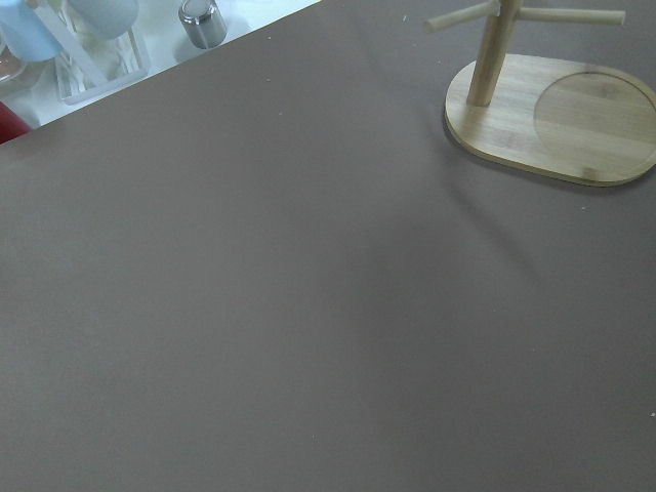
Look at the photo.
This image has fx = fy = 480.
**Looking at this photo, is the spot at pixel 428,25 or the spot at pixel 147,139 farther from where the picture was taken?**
the spot at pixel 147,139

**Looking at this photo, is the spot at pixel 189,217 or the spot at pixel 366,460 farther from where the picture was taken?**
the spot at pixel 189,217

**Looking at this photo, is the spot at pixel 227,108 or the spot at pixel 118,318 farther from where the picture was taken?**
the spot at pixel 227,108

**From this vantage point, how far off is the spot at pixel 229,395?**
434 mm

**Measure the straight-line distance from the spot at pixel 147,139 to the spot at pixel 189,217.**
116 mm

